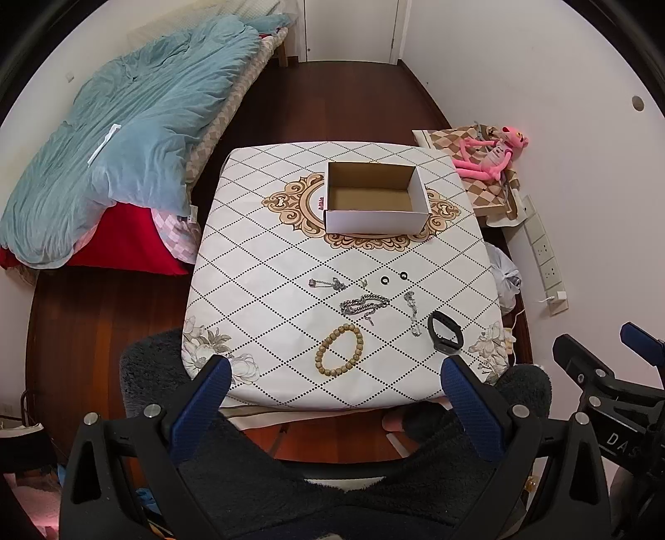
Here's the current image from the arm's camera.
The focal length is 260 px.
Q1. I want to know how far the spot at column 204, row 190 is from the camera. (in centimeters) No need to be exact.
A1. Roughly 104 cm.

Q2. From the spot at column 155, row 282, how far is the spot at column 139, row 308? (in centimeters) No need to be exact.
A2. Just about 14 cm.

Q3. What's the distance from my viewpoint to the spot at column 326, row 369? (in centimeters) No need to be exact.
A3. Depth: 37 cm.

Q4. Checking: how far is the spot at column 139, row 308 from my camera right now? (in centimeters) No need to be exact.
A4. Looks like 84 cm.

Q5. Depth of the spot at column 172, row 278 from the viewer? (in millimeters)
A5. 897 mm, roughly.

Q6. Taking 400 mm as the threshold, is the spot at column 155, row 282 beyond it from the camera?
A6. yes

